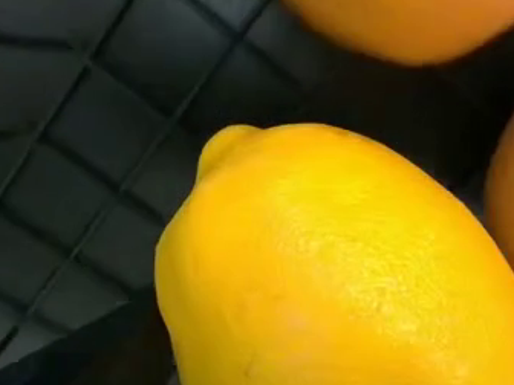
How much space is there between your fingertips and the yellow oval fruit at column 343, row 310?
1.4 in

